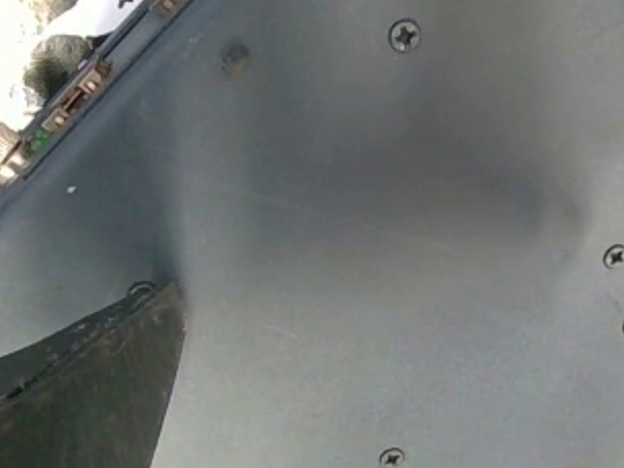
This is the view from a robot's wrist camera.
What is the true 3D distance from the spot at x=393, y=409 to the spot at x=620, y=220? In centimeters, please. 6.4 centimeters
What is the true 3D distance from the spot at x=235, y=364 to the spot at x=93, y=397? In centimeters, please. 5.1 centimeters
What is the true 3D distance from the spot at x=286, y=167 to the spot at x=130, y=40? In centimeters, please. 3.9 centimeters
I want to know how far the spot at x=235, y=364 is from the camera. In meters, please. 0.164 meters
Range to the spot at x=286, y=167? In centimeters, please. 14.6 centimeters
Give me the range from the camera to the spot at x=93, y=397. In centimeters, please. 11.6 centimeters
